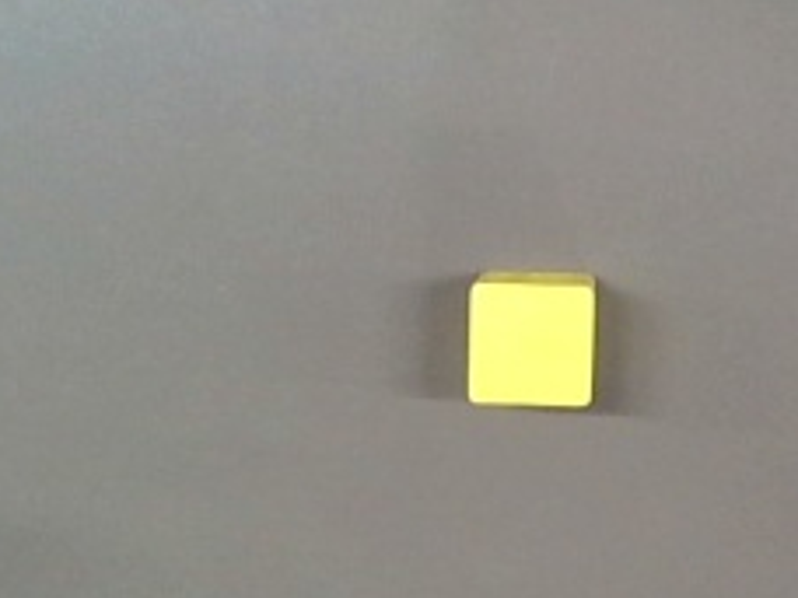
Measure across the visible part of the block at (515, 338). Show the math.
True size ~ 5.3 cm
Opposite edges: (468, 336), (601, 343)
Size in pixels = sqrt((601 - 468)**2 + (343 - 336)**2) = 133 px
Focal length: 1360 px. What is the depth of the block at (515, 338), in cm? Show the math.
Depth = focal length * true size / size in pixels = 1360 * 5.3 / 133 = 54.2 cm
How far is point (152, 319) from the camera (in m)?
0.596
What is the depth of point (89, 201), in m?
0.589
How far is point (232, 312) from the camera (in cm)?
59.6
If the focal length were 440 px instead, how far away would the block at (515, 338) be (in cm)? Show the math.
Depth = focal length * true size / size in pixels = 440 * 5.3 / 133 = 17.5 cm
